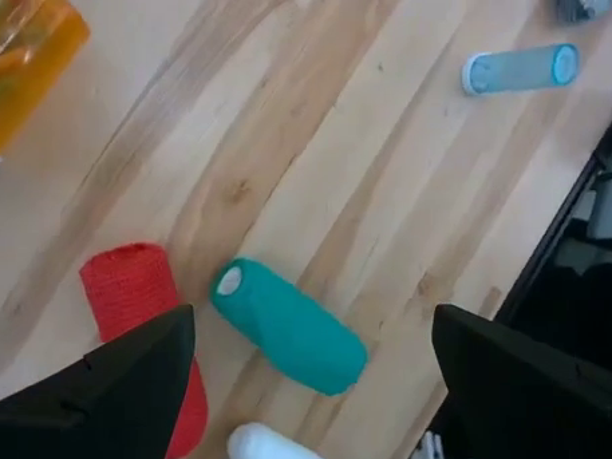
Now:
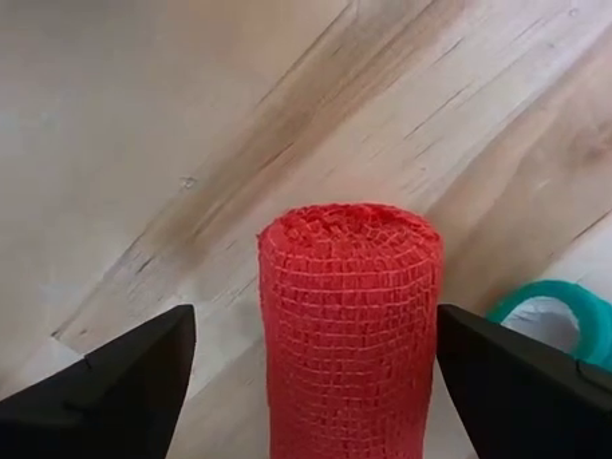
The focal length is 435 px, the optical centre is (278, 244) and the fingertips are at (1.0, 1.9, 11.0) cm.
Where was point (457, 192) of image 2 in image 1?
[178, 227]
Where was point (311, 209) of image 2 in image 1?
[104, 253]
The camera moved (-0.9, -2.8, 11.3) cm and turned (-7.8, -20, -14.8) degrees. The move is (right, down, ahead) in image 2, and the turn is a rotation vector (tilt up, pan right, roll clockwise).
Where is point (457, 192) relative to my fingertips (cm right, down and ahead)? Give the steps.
Match in image 1: (178, 227)
Lens distortion: small
Corrected for the turn = (178, 227) rotated by (7.8, 20, 14.8) degrees = (345, 162)
Shift in x = 345 - 457 = -112 px
Pixels from centre = 345 - 278 = 67 px
Depth = (focal length · move right - pixels from centre · move ahead) / shift = (435 · (-0.9) - 67 · 11.3) / (-112) = (-391.5 - 757.1) / (-112) = -1148.6 / (-112) = 10.3 cm
Right of the camera = (x - centre x) · depth / focal length = (457 - 278) · 10.3 / 435 = 4.2 cm
Down from the camera = (y - centre y) · depth / focal length = (192 - 244) · 10.3 / 435 = -1.2 cm
Offset = (right, down, depth) - fingertips = (4.2, -1.2, 10.3) - (1.0, 1.9, 11.0) = (3.2, -3.1, -0.7) cm
Between the fingers? no
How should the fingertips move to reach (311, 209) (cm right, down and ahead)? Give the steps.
Match in image 1: (104, 253)
Lens distortion: small
Corrected for the turn = (104, 253) rotated by (7.8, 20, 14.8) degrees = (273, 172)
Shift in x = 273 - 311 = -38 px
Pixels from centre = 273 - 278 = -5 px
Depth = (focal length · move right - pixels from centre · move ahead) / shift = (435 · (-0.9) - (-5) · 11.3) / (-38) = (-391.5 - (-56.5)) / (-38) = -335 / (-38) = 8.8 cm
Right of the camera = (x - centre x) · depth / focal length = (311 - 278) · 8.8 / 435 = 0.7 cm
Down from the camera = (y - centre y) · depth / focal length = (209 - 244) · 8.8 / 435 = -0.7 cm
Offset = (right, down, depth) - fingertips = (0.7, -0.7, 8.8) - (1.0, 1.9, 11.0) = (-0.3, -2.6, -2.2) cm
Between the fingers? no
